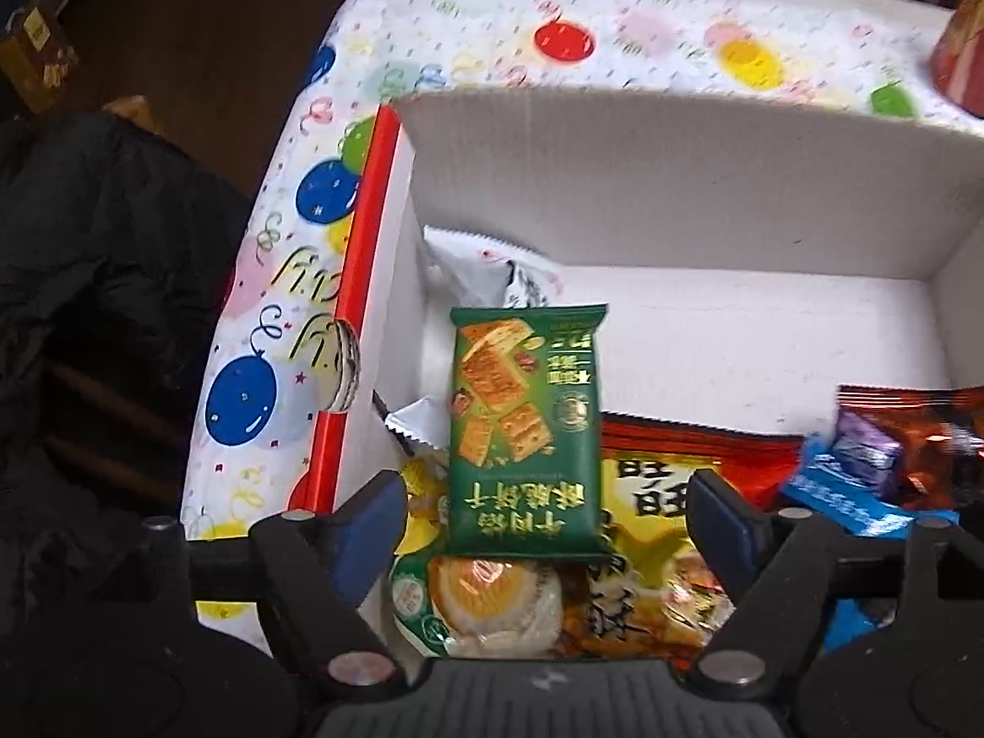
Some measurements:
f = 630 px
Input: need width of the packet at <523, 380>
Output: 4.7 cm
